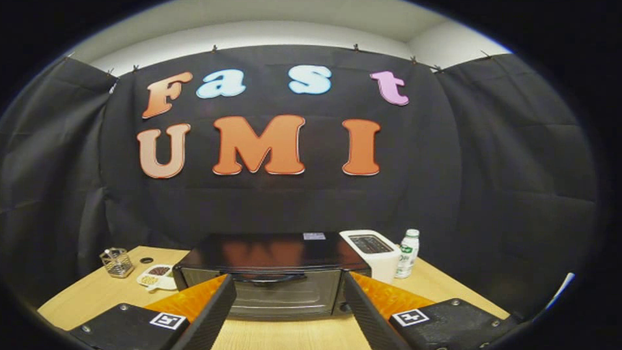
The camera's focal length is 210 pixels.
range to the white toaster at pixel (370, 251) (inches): 18.7
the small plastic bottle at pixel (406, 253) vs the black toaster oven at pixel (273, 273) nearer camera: black toaster oven
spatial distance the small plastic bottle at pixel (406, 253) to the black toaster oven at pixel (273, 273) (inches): 15.2
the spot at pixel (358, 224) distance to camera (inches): 32.2
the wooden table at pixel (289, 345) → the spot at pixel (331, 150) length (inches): 29.0
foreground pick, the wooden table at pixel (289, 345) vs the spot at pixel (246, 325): wooden table at pixel (289, 345)
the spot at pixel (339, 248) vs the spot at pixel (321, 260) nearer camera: spot at pixel (321, 260)
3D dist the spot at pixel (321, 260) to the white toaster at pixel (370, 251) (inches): 6.5
